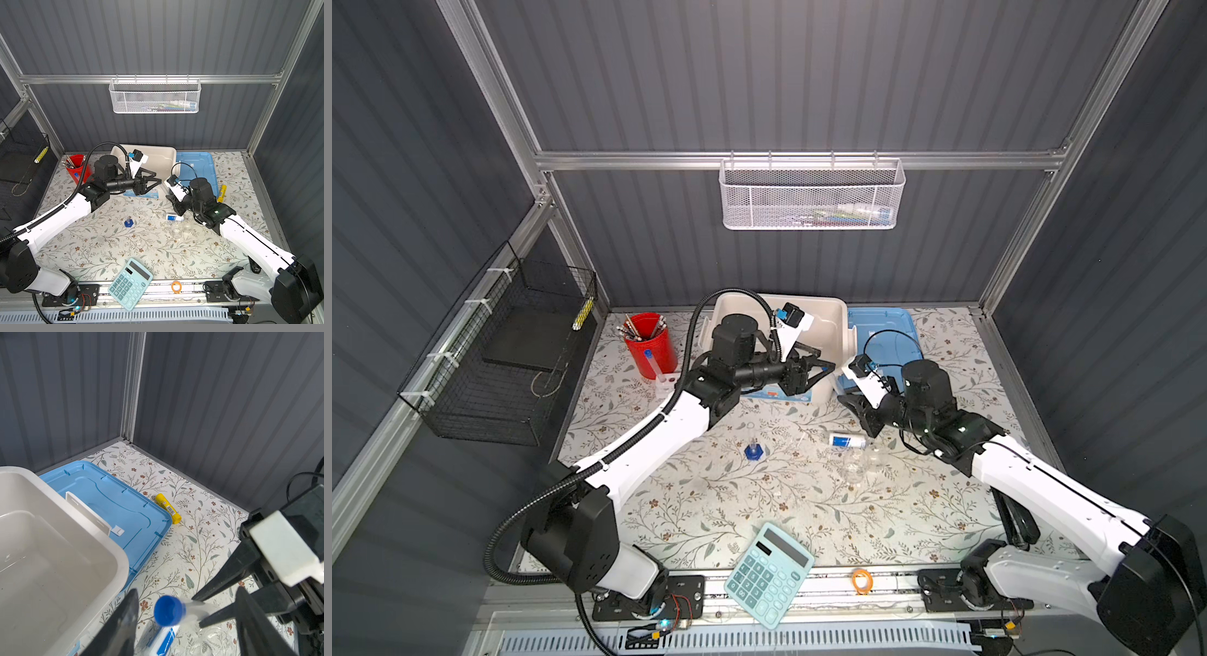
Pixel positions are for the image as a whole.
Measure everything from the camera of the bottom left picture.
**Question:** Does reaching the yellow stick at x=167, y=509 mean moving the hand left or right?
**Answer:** left

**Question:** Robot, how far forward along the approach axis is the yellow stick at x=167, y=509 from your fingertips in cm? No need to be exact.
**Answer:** 38

